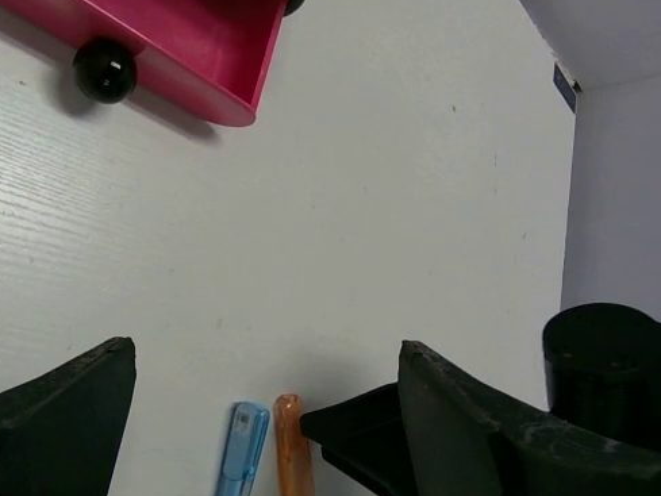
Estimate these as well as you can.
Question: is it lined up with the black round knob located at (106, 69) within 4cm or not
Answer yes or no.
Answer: No

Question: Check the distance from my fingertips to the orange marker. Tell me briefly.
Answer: About 25.1cm from the orange marker.

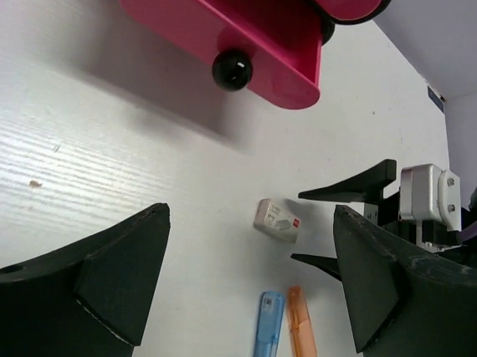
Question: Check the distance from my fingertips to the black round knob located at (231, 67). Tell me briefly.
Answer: About 12.8cm from the black round knob located at (231, 67).

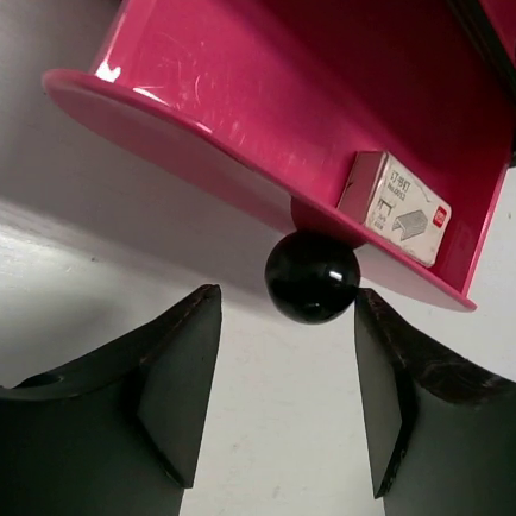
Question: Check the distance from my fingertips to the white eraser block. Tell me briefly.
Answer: About 5.8cm from the white eraser block.

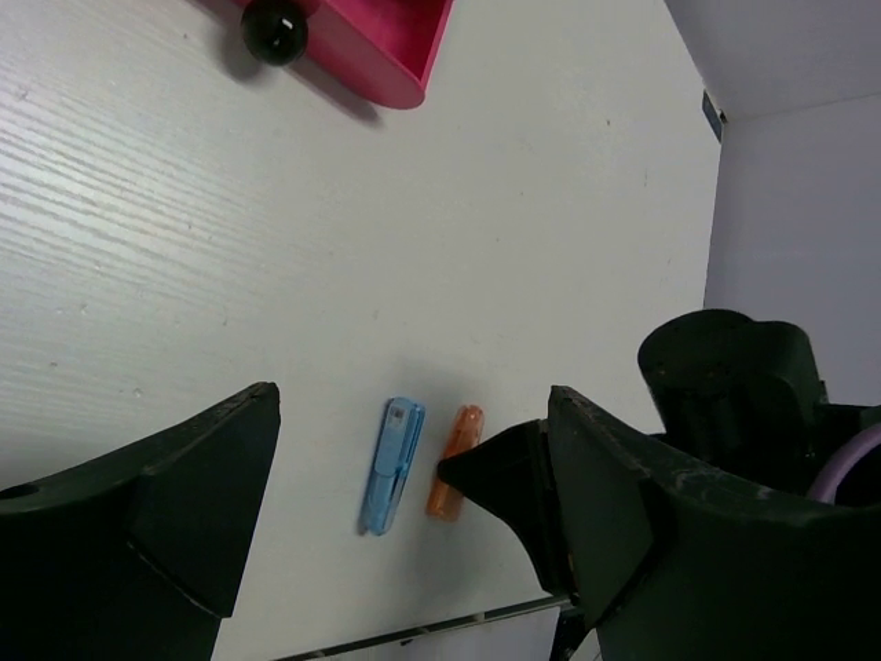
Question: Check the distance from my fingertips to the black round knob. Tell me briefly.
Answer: About 19.4cm from the black round knob.

